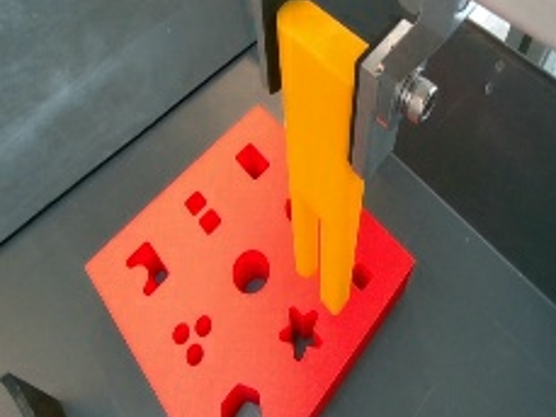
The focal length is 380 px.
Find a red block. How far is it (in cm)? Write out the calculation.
Position in the image: (180, 282)
Endpoints: (146, 209), (331, 394)
Size in the image = sqrt((331 - 146)**2 + (394 - 209)**2) = 262 px
Real size ~ 23.2 cm
Depth = focal length * real size / size in the image = 380 * 23.2 / 262 = 33.6 cm
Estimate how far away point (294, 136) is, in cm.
15.7
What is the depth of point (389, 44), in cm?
10.6
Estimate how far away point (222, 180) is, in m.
0.410
